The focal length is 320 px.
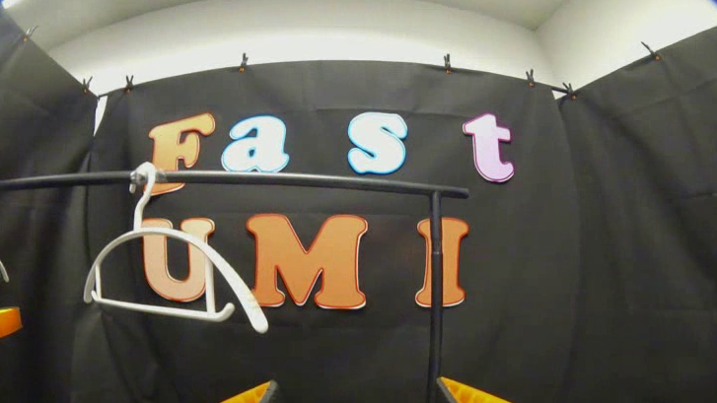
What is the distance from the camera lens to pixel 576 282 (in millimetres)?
886

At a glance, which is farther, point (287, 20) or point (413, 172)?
point (287, 20)

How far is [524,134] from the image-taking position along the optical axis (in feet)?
3.45

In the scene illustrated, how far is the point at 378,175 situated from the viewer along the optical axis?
990 millimetres

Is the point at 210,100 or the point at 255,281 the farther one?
the point at 210,100

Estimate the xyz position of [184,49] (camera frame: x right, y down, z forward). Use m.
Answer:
(-0.814, -0.877, 1.193)

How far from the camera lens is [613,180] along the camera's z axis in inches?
33.77

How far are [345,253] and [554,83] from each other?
129.5 cm

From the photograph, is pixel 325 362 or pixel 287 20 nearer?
pixel 325 362

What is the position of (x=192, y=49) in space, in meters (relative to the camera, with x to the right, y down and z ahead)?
(-0.764, -0.861, 1.190)

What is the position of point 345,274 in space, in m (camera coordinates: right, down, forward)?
(-0.038, 0.244, 0.904)

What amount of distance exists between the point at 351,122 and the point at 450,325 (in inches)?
31.99

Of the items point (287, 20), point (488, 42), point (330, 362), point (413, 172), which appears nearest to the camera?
point (330, 362)

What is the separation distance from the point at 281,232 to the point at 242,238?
0.445ft

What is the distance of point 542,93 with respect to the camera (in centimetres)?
111.8

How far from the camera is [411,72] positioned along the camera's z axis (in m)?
1.12

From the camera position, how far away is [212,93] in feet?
3.63

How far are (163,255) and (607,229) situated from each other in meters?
1.58

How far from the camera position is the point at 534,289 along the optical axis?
34.96 inches

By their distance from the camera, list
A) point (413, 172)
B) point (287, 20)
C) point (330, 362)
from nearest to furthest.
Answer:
1. point (330, 362)
2. point (413, 172)
3. point (287, 20)

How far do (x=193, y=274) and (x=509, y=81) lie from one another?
4.822 ft

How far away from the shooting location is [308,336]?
2.787 ft

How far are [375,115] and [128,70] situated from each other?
1.31 meters
